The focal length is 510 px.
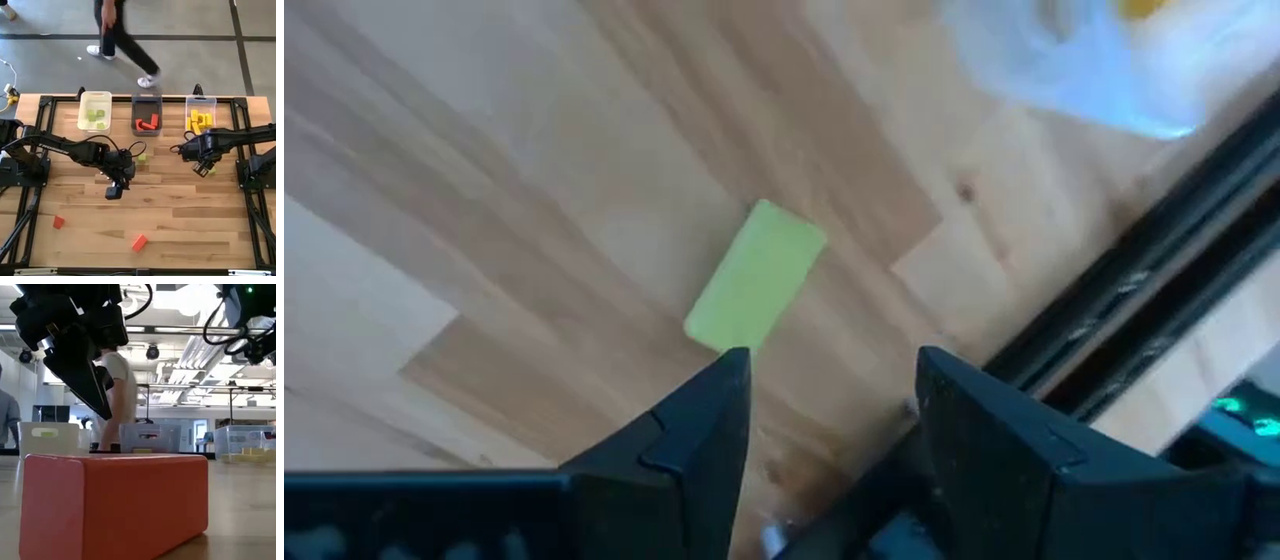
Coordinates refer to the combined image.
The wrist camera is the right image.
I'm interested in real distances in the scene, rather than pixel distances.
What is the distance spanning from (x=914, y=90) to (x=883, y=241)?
67 millimetres

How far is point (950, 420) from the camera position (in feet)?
0.286

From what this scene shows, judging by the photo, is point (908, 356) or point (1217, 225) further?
point (1217, 225)

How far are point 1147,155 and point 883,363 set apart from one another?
0.584 ft

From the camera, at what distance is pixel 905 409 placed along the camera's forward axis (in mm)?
272

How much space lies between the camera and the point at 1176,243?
273 mm

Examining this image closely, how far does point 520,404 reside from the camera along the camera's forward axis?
204 millimetres

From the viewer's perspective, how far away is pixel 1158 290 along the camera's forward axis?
287 mm

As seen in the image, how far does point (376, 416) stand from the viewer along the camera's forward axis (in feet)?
0.615

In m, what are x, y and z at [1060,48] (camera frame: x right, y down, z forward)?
(0.123, -0.106, 0.228)

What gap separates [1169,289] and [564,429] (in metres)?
0.331

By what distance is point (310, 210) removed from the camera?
0.160 meters

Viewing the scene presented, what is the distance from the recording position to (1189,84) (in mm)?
257

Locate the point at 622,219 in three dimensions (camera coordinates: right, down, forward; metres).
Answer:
(-0.065, -0.023, 0.193)

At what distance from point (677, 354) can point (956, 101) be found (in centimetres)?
16.6

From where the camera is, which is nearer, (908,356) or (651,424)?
(651,424)

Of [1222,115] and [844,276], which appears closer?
[844,276]

